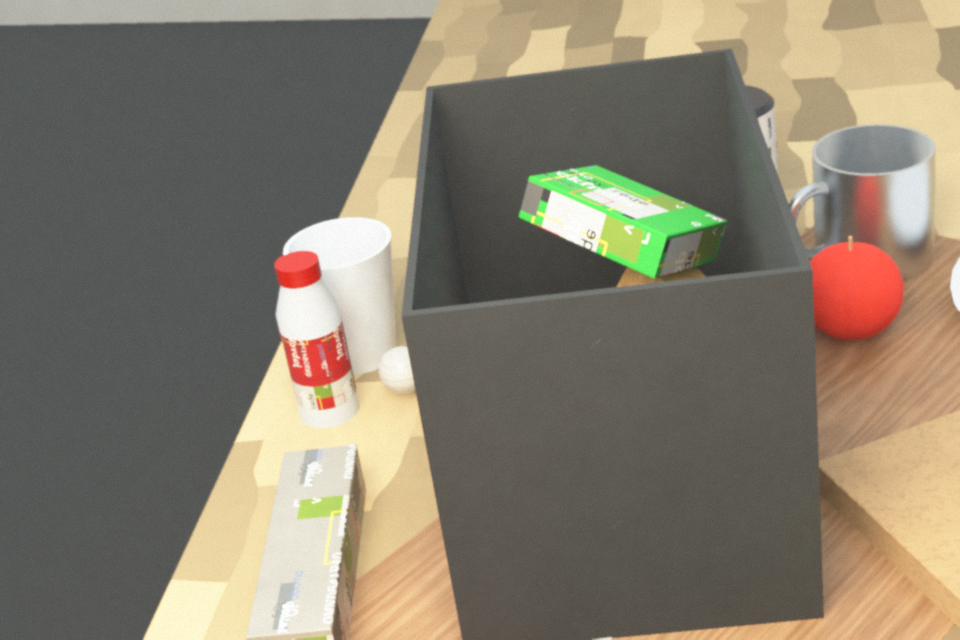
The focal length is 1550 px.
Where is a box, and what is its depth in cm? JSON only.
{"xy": [622, 220], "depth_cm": 88.7}
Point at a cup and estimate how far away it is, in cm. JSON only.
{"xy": [356, 283], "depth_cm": 109.5}
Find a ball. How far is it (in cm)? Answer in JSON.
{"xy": [397, 371], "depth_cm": 108.9}
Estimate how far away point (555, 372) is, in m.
0.774
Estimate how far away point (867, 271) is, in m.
1.052
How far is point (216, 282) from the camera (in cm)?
274.5
